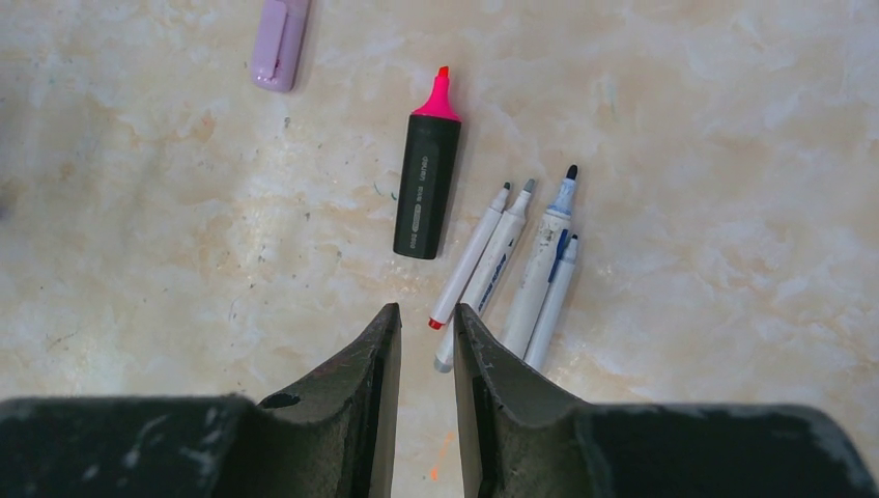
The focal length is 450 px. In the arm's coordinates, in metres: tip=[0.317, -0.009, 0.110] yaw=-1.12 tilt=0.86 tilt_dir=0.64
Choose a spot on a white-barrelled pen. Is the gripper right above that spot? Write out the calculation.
White-barrelled pen: at (489, 220)
Going straight down, the gripper lands at: (467, 286)
Gap right in the picture: about 0.012 m
Gap up in the picture: about 0.035 m
Picture right, in the arm's axes = (cos(yaw), sin(yaw)) = (cos(-1.12), sin(-1.12)) = (0.436, -0.900)
Picture up, in the arm's axes = (-sin(yaw), cos(yaw)) = (0.900, 0.436)
Move = gap right * picture right + gap up * picture up = 0.012 * (0.436, -0.900) + 0.035 * (0.900, 0.436) = (0.037, 0.004) m
New position = tip + move = (0.317, -0.009) + (0.037, 0.004) = (0.354, -0.005) m
Length of the move = sqrt(0.037^2 + 0.004^2) = 0.037 m
Lined up (within 0.02 m)? 0.037 >= 0.02, so no
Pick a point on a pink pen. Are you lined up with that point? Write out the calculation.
Pink pen: at (273, 64)
Going straight down, the gripper lands at: (467, 286)
Gap right in the picture: about -0.107 m
Gap up in the picture: about 0.119 m
Picture right, in the arm's axes = (cos(yaw), sin(yaw)) = (cos(-1.12), sin(-1.12)) = (0.436, -0.900)
Picture up, in the arm's axes = (-sin(yaw), cos(yaw)) = (0.900, 0.436)
Move = gap right * picture right + gap up * picture up = -0.107 * (0.436, -0.900) + 0.119 * (0.900, 0.436) = (0.060, 0.148) m
New position = tip + move = (0.317, -0.009) + (0.060, 0.148) = (0.377, 0.139) m
Length of the move = sqrt(0.060^2 + 0.148^2) = 0.160 m
Lined up (within 0.02 m)? 0.160 >= 0.02, so no
